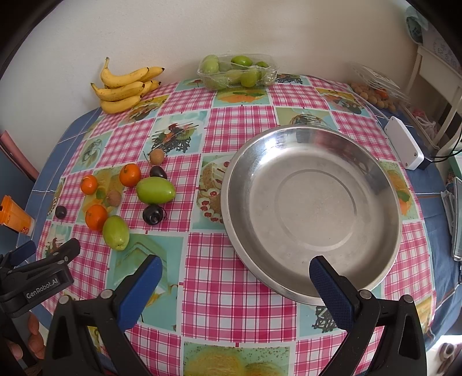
[INFO] the green oval fruit located at column 154, row 189 real width: 4 centimetres
[INFO] the plate depth value: 22 centimetres
